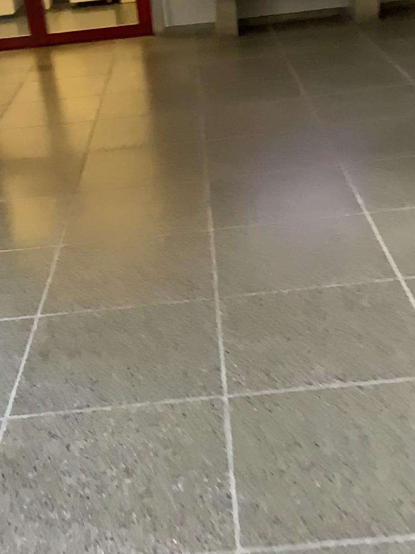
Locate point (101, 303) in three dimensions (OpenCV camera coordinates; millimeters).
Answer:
(-406, 102, 3312)

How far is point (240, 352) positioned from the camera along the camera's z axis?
288 centimetres

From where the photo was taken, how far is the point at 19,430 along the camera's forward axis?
8.55ft

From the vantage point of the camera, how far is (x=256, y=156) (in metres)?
4.67

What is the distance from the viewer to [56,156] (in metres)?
5.01

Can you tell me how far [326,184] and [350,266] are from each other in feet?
2.98

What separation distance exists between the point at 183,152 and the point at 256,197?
34.8 inches

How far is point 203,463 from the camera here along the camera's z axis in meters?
2.37

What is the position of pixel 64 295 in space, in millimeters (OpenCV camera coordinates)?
(-563, 73, 3409)

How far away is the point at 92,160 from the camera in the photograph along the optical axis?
4.89 metres

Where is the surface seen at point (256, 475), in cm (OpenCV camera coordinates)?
(13, 53, 230)

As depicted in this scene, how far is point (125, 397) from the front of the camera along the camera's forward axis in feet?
8.90

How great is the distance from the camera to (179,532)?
213 cm

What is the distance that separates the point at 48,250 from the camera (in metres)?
3.82
